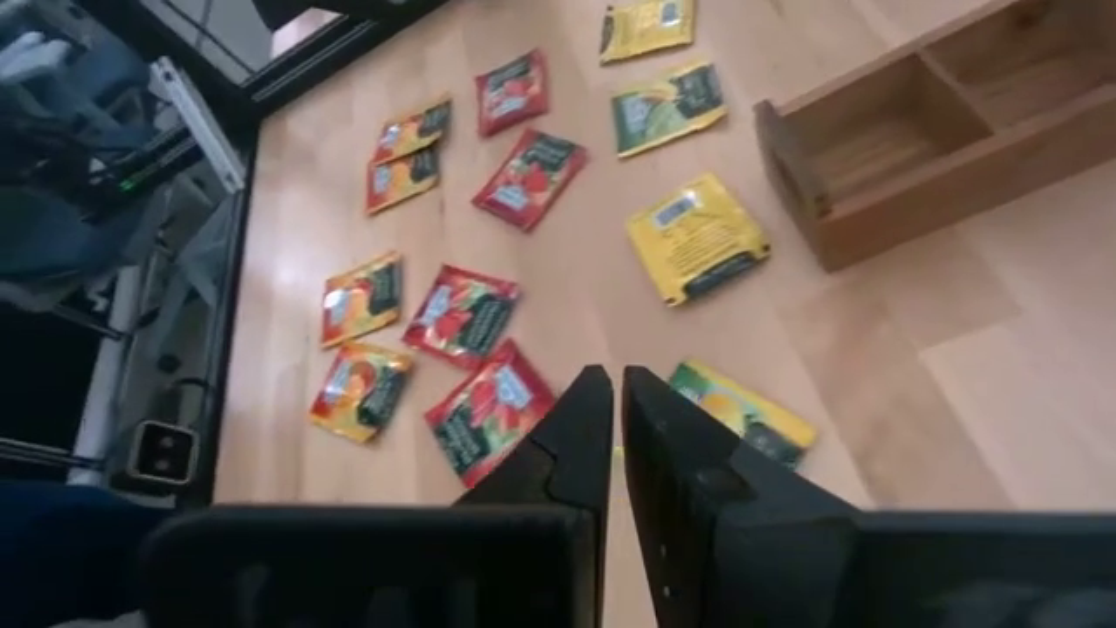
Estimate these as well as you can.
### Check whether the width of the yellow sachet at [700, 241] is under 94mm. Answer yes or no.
yes

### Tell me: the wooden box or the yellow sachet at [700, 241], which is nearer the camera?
Of the wooden box and the yellow sachet at [700, 241], the shallower in depth is the wooden box.

